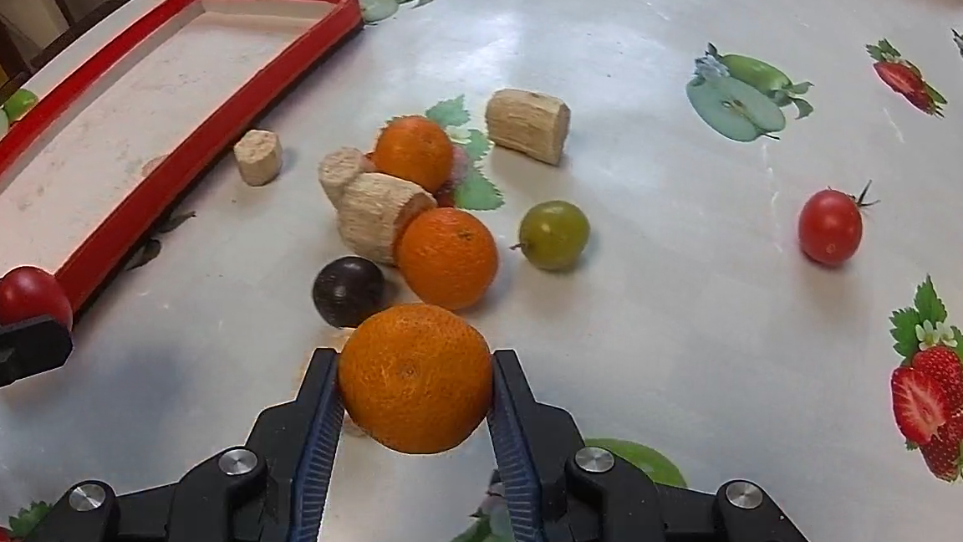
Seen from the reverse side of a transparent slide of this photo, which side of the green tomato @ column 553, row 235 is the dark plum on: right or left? right
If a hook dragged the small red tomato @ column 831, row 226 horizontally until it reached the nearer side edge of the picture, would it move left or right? right
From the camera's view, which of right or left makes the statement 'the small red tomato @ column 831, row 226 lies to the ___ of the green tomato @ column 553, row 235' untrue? left
